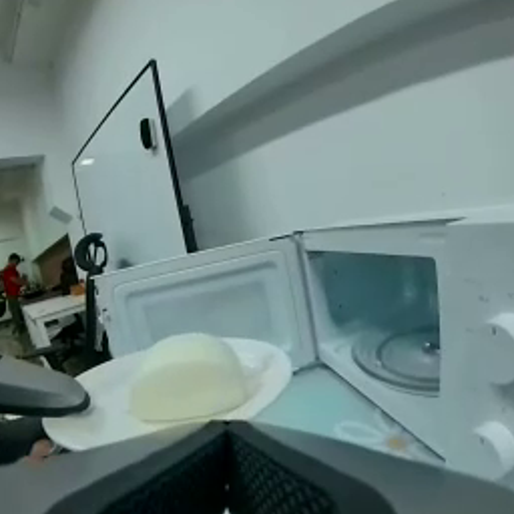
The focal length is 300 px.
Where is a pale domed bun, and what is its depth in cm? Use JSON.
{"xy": [191, 376], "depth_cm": 18.0}
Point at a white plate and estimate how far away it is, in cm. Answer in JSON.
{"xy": [107, 422], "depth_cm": 17.4}
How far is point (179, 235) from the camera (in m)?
1.092
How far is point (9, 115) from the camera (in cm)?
240.9
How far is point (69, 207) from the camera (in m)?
2.738
